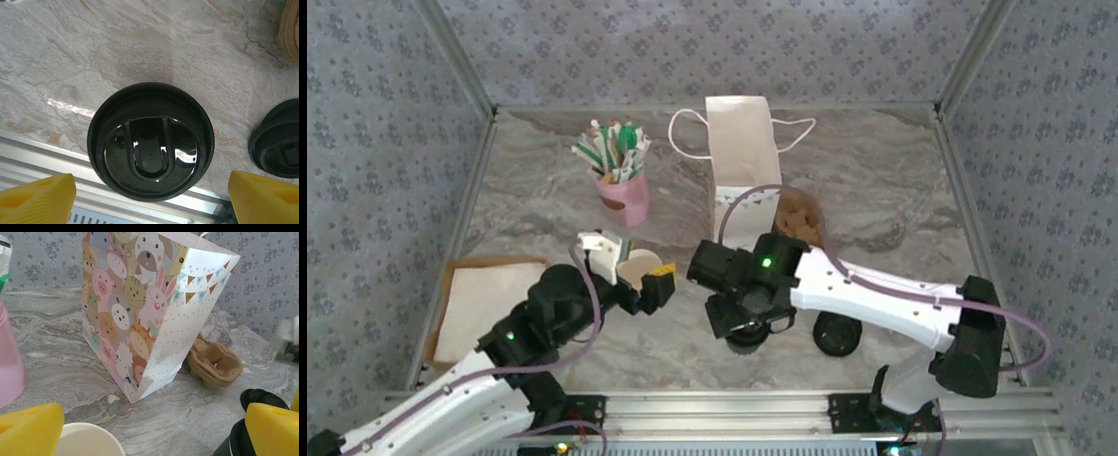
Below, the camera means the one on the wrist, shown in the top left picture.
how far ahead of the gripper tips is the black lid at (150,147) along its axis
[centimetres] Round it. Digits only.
2
